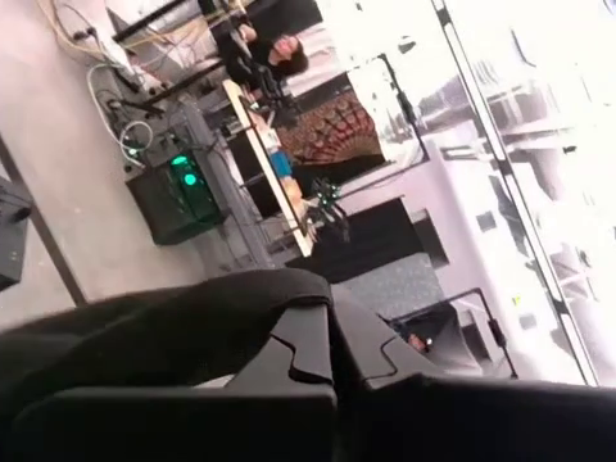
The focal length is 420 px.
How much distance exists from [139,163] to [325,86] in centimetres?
169.1

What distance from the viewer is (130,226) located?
2.671 meters

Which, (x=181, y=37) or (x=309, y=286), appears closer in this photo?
(x=309, y=286)

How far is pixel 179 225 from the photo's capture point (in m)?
2.828

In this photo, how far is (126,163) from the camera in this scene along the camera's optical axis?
299.6 centimetres

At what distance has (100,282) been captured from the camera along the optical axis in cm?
213.4

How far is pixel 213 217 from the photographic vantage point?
112.91 inches

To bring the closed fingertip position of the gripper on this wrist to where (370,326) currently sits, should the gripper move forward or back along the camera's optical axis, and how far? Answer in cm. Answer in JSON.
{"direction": "back", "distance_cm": 3.0}

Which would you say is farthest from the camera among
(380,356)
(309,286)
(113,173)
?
(113,173)

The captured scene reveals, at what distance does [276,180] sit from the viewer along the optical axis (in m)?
3.050

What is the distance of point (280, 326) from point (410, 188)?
4113 millimetres

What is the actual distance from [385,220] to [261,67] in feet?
6.406

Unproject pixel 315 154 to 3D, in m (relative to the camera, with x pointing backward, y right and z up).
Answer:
(-3.625, 0.056, 0.664)

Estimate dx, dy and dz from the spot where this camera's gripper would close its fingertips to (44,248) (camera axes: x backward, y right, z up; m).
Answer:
(-1.745, -1.248, -0.064)

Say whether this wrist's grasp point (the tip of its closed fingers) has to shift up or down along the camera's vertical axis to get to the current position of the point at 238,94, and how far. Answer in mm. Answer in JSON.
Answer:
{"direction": "up", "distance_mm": 1023}

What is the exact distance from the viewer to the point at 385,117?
3781mm

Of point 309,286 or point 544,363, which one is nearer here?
point 309,286

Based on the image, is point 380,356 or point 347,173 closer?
point 380,356

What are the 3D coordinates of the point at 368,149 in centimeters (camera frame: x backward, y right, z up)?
(-367.6, 52.7, 71.3)

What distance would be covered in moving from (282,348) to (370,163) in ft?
12.231

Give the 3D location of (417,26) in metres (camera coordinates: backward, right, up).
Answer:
(-3.660, 0.947, 1.779)

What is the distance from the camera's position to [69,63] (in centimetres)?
285.4

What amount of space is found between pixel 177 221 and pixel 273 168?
802 millimetres

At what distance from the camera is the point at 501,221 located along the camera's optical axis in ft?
13.205

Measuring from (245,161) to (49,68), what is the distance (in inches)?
56.92

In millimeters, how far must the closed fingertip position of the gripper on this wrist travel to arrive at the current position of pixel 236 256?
3430

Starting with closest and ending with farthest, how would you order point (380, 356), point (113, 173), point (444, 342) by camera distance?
1. point (380, 356)
2. point (113, 173)
3. point (444, 342)
